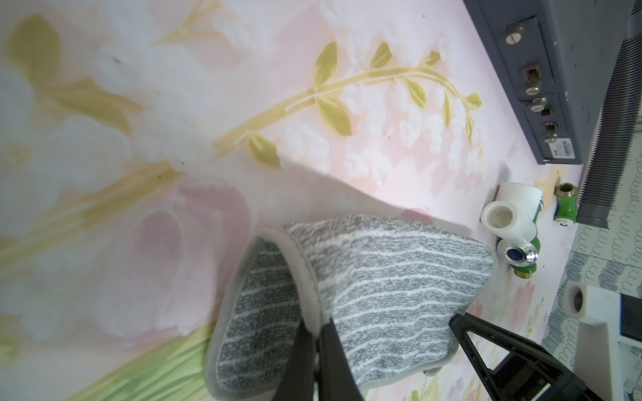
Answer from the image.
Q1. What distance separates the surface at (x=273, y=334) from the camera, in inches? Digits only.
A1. 5.0

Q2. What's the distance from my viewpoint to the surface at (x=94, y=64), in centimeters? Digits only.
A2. 8.2

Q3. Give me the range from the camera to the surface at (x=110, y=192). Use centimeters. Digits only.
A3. 8.9

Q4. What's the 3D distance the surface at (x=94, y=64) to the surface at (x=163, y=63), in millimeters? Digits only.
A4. 22

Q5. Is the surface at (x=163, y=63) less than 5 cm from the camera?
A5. nope

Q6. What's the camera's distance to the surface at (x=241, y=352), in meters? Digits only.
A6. 0.121

